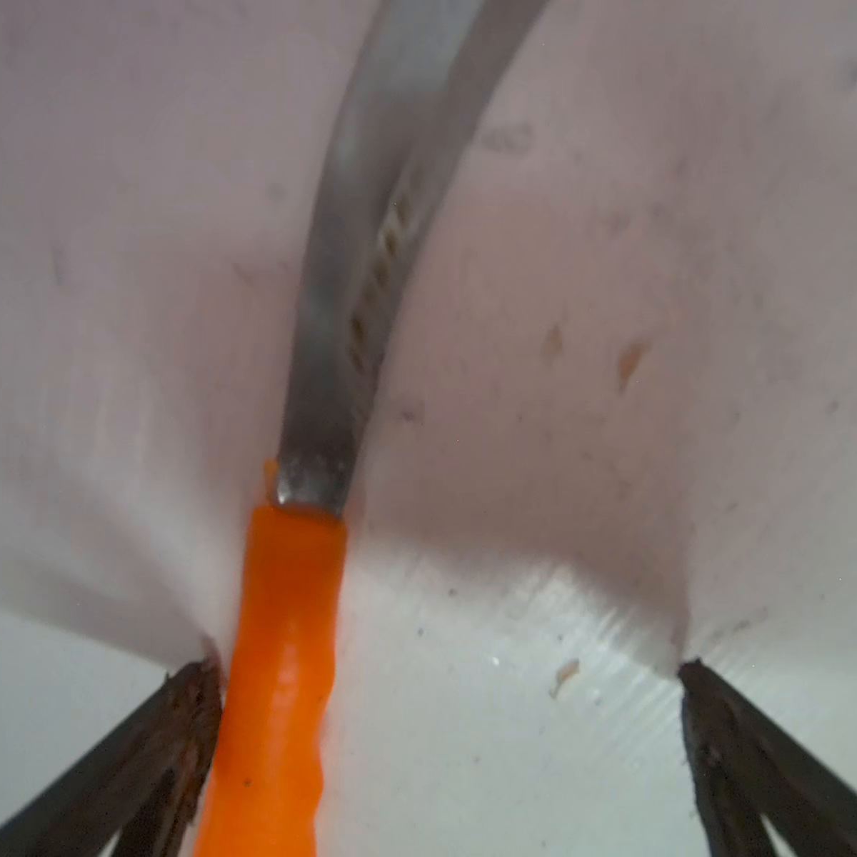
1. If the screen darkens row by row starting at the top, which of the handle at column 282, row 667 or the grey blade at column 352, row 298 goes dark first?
the grey blade
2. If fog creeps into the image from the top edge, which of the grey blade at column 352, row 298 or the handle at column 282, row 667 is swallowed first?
the grey blade
